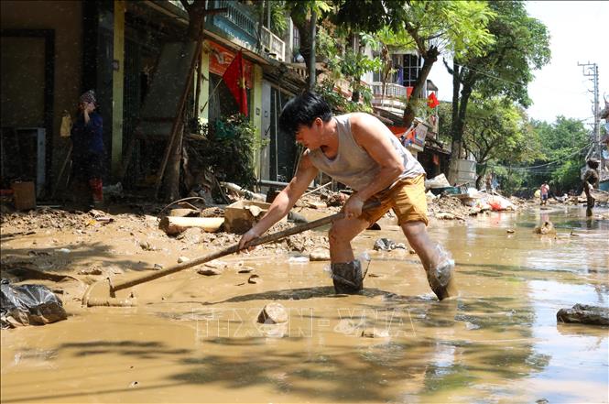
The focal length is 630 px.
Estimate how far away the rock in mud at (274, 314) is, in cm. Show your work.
Edges: (258, 315), (288, 315)
Physical size ≈ 15.6 cm
Size in the image = 288 - 258 = 30 px
Distance from the camera = focal length · physical size / size in the image = 630 · 15.6 / 30 = 327.6 cm
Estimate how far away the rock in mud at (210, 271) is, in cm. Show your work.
Edges: (197, 272), (220, 271)
Physical size ≈ 18.3 cm
Size in the image = √((220 - 197)² + (272 - 271)²) = 23 px
Distance from the camera = focal length · physical size / size in the image = 630 · 18.3 / 23 = 501.3 cm
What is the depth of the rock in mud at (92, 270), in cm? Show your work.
Edges: (79, 270), (103, 270)
Physical size ≈ 18.1 cm
Size in the image = 103 - 79 = 24 px
Distance from the camera = focal length · physical size / size in the image = 630 · 18.1 / 24 = 475.1 cm
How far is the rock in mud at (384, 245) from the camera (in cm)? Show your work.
Edges: (374, 244), (396, 245)
Physical size ≈ 24.7 cm
Size in the image = √((396 - 374)² + (245 - 244)²) = 22 px
Distance from the camera = focal length · physical size / size in the image = 630 · 24.7 / 22 = 707.3 cm
